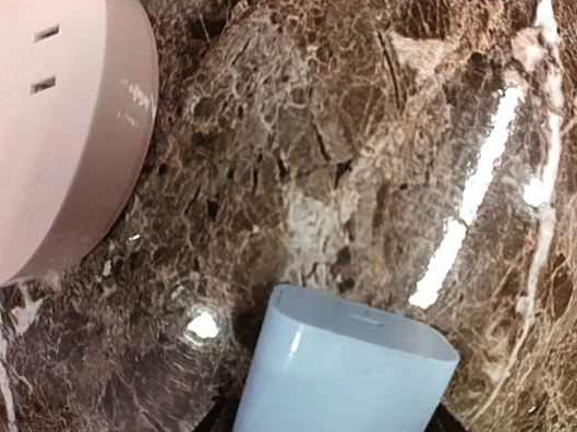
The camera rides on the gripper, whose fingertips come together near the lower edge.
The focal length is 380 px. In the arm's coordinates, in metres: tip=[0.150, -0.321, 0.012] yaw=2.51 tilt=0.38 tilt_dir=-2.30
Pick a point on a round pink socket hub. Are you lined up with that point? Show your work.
Round pink socket hub: pixel (72, 57)
Where the gripper would land: (332, 420)
Gap right in the picture ≈ -0.053 m
Gap up in the picture ≈ 0.091 m
Picture right, in the arm's axes = (cos(yaw), sin(yaw)) = (cos(2.51), sin(2.51)) = (-0.807, 0.590)
Picture up, in the arm's axes = (-sin(yaw), cos(yaw)) = (-0.590, -0.807)
Move = gap right × picture right + gap up × picture up = -0.053 × (-0.807, 0.590) + 0.091 × (-0.590, -0.807) = (-0.011, -0.105) m
Goal = tip + move = (0.150, -0.321) + (-0.011, -0.105) = (0.139, -0.426) m
Distance to move = √((-0.011)² + (-0.105)²) = 0.106 m
Lined up (within 0.02 m)? 0.106 ≥ 0.02, so no
